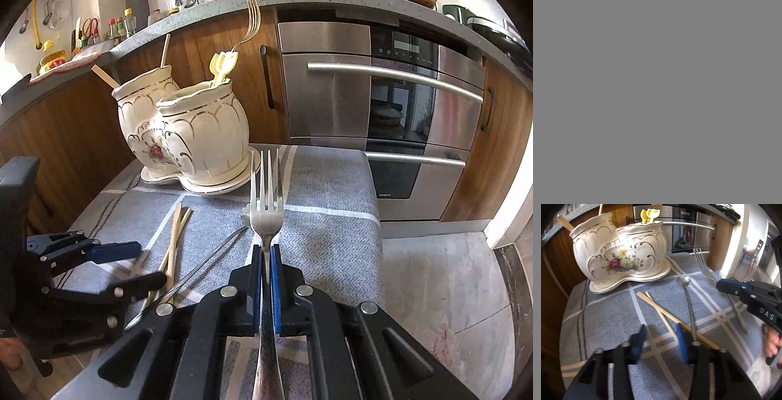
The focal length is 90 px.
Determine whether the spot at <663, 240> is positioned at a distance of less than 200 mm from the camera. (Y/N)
Y.
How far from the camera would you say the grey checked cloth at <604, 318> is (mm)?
137
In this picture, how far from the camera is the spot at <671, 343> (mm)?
114
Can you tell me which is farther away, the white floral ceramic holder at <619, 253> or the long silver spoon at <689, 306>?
long silver spoon
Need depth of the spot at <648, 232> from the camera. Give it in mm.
101
